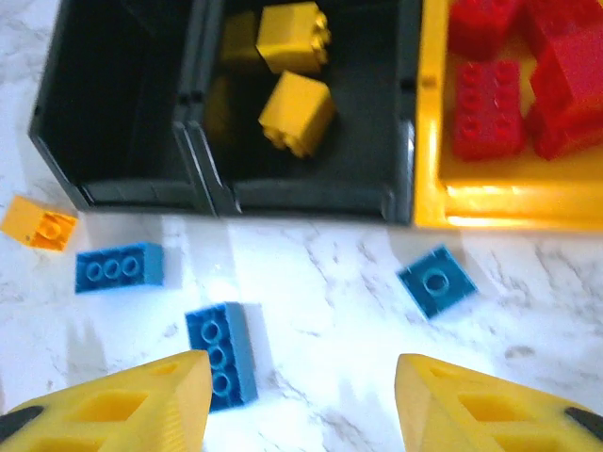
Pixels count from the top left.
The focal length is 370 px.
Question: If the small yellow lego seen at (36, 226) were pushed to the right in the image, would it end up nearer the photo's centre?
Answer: Yes.

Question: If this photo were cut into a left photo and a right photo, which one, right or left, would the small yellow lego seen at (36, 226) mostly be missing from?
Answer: Right.

